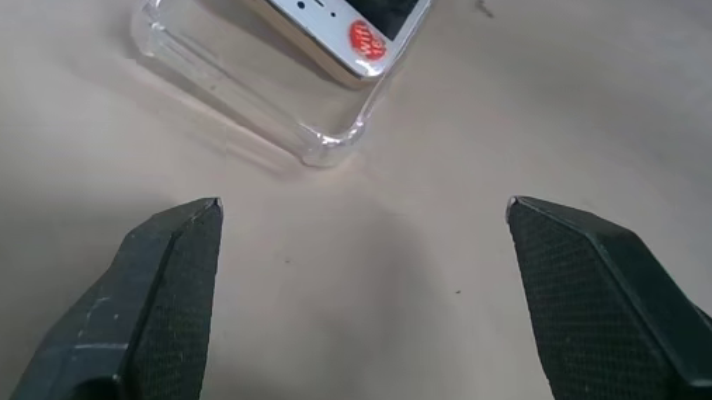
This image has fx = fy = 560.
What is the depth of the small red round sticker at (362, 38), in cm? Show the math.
Actual span: about 1.1 cm
Opposite edges: (351, 28), (382, 56)
Span in pixels = sqrt((382 - 351)^2 + (56 - 28)^2) = 42 px
Depth = focal length * actual span / span in pixels = 560 * 1.1 / 42 = 14.7 cm
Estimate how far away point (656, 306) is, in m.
0.064
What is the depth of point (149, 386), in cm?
6.3
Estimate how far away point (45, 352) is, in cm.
6.1
